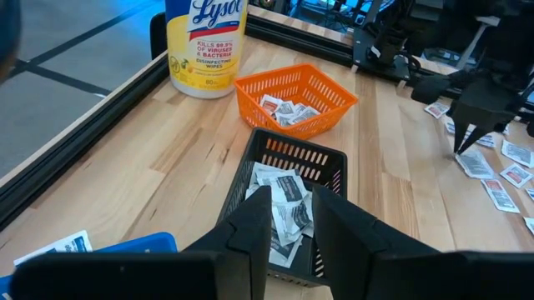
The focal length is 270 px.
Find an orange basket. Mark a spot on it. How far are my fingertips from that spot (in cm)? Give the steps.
Where the fingertips would meet: pixel (293, 199), depth ~ 11.0 cm
Orange basket: pixel (291, 87), depth ~ 45.6 cm
Forward = object depth - fingertip depth = 45.6 - 11.0 = 34.6 cm
Right of the fingertips ~ 2.8 cm
Down from the fingertips ~ -12.8 cm
Total distance = sqrt(forward**2 + right**2 + down**2) = sqrt(34.6**2 + 2.8**2 + (-12.8)**2) = 37.0 cm
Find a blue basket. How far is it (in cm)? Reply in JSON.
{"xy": [125, 245], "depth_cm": 19.5}
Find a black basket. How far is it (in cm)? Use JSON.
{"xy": [329, 162], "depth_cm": 32.4}
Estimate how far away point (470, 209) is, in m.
0.374
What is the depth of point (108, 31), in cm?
218.0
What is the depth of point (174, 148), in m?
0.345
